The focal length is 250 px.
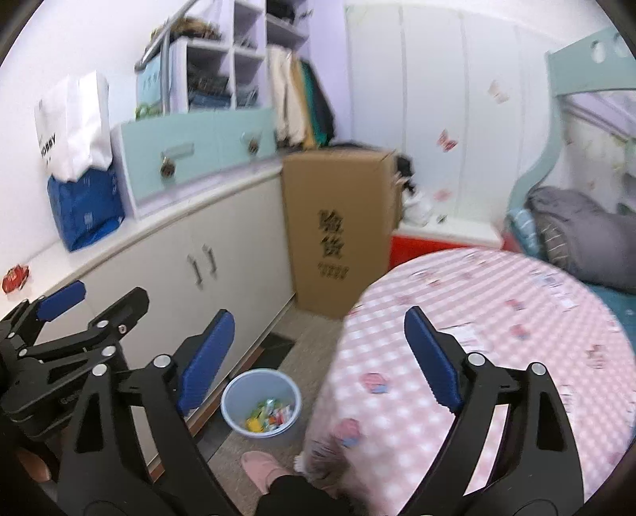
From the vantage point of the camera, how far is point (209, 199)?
712mm

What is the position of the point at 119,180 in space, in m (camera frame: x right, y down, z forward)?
(-0.601, -0.191, 0.539)

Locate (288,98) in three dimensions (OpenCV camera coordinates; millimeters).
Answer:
(-145, -701, 1027)

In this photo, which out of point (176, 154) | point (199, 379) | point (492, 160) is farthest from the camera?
point (492, 160)

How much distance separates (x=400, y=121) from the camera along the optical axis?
134.7 centimetres

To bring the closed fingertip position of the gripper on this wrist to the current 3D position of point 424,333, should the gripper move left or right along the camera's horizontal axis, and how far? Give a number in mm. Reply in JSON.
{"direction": "right", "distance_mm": 43}

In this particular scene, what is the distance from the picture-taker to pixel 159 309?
1.885ft

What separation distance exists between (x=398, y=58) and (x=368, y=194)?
3.417 feet

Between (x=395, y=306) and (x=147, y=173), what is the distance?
729 mm

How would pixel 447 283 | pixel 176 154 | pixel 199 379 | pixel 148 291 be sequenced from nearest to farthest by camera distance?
pixel 199 379
pixel 447 283
pixel 148 291
pixel 176 154

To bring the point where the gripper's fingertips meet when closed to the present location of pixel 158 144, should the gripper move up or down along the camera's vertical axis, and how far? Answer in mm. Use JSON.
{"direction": "up", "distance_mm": 338}

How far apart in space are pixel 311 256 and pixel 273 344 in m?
0.48

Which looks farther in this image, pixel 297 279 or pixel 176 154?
pixel 297 279

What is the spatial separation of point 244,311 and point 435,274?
0.79m

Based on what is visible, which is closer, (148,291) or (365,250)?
(148,291)

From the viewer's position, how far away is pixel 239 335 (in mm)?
946

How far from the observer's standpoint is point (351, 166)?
0.89 metres

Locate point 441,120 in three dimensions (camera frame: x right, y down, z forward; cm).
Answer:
(75.5, -76.6, 123.7)

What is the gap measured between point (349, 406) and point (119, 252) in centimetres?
58.7

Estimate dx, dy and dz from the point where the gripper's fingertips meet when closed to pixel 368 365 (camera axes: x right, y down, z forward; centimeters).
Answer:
(5.6, 10.4, 12.4)

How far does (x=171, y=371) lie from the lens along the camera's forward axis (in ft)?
0.22

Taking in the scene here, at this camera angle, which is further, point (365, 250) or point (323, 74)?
point (323, 74)

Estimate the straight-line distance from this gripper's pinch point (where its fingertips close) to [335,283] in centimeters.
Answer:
106.5

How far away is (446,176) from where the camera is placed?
1.38 meters

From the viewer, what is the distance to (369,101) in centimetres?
135.9

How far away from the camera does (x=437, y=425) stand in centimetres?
17.1

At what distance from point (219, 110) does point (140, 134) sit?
338 mm
